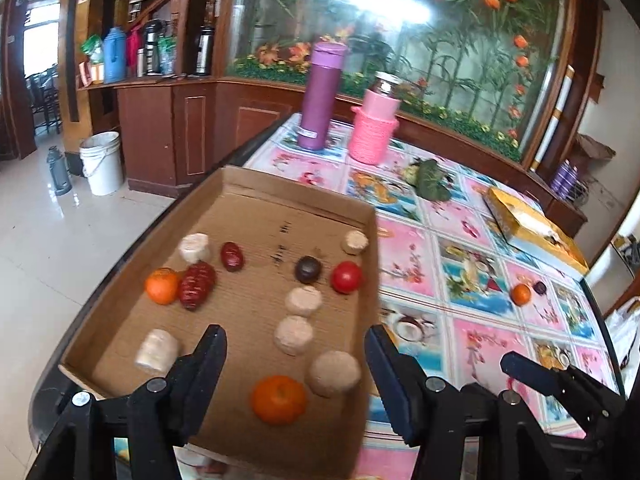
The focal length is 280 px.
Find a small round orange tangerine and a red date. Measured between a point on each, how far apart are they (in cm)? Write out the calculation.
Small round orange tangerine: at (278, 399), depth ≈ 15.5 cm
Red date: at (231, 255), depth ≈ 25.1 cm
Offset in the image plane ≈ 10.2 cm
Depth offset = 25.1 − 15.5 = 9.6 cm
Total distance = √(offset in the image plane² + depth offset²) = √(10.2² + 9.6²) = 14.0 cm
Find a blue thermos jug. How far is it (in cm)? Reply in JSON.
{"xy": [112, 59], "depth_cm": 99.8}
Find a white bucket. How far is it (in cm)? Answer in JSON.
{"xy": [99, 152], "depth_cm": 131.2}
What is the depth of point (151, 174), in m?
1.479
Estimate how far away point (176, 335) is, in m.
0.201
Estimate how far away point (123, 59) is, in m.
1.055
